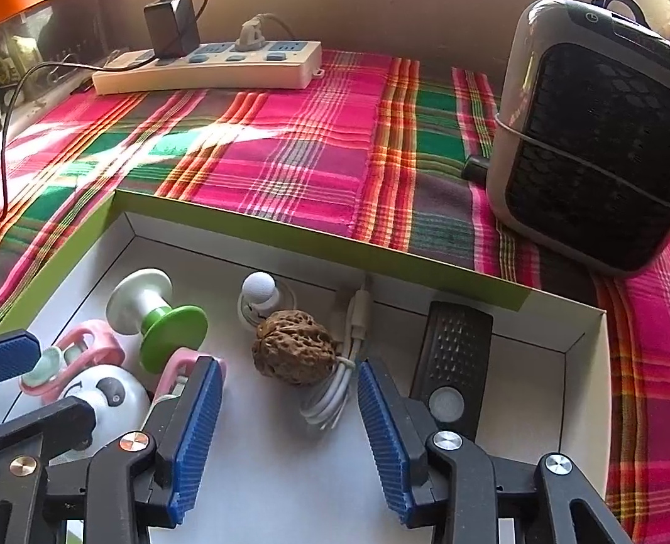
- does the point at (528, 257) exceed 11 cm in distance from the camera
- yes
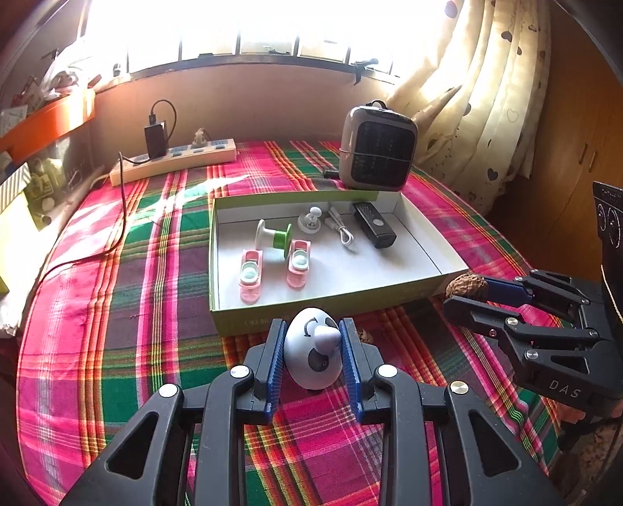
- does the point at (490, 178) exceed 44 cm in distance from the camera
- yes
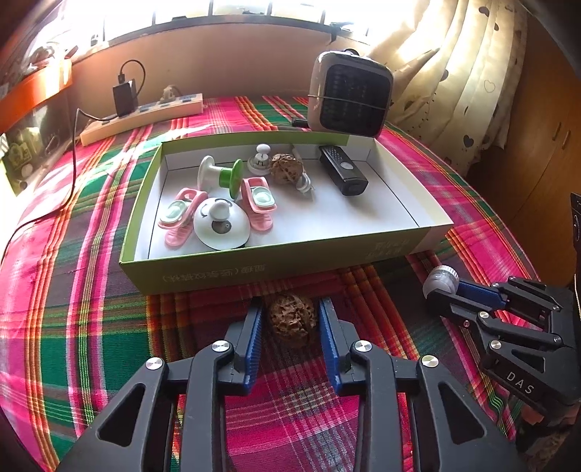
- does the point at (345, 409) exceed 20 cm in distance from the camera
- no
